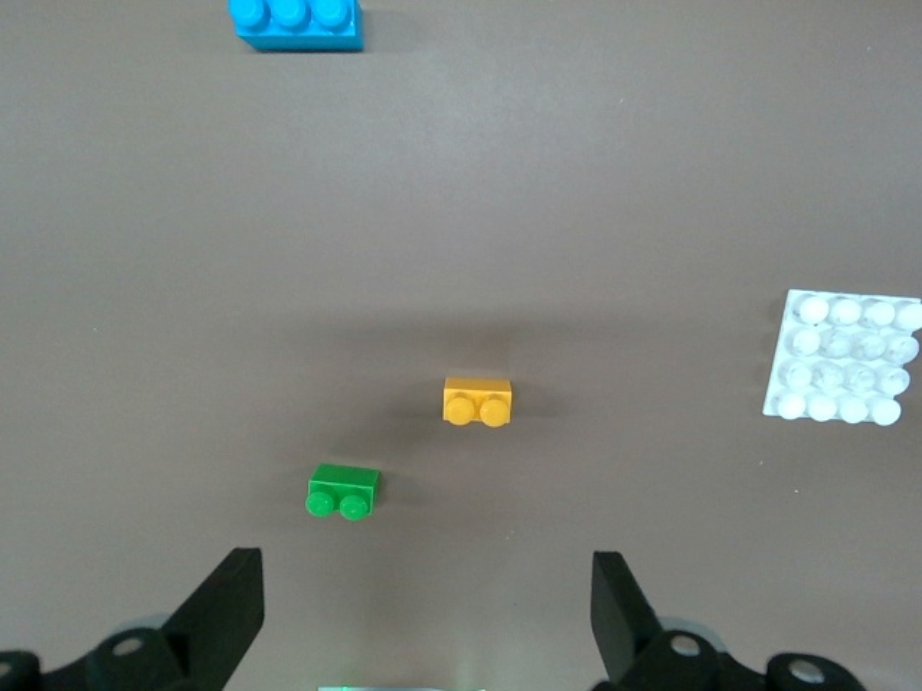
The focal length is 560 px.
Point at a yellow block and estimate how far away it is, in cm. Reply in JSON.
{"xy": [468, 399], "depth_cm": 50.7}
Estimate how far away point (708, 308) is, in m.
0.535
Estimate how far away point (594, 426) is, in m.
0.564
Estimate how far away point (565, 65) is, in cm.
47.8
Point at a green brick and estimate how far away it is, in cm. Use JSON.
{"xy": [337, 488], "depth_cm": 53.6}
